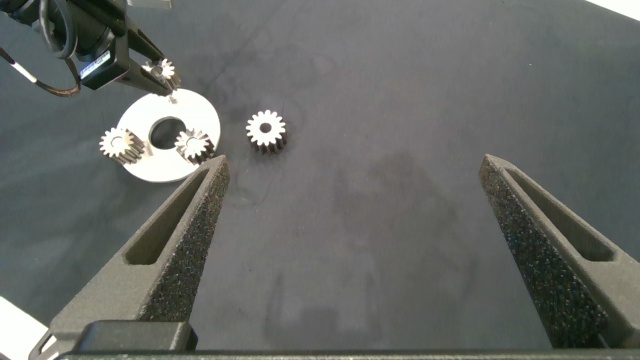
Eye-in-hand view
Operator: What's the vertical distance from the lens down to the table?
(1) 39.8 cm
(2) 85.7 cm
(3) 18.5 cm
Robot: (1) 39.8 cm
